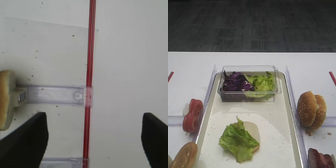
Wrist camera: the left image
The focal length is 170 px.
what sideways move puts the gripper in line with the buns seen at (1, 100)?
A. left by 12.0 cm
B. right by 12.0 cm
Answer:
A
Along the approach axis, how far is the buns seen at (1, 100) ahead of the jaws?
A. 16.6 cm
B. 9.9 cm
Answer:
B
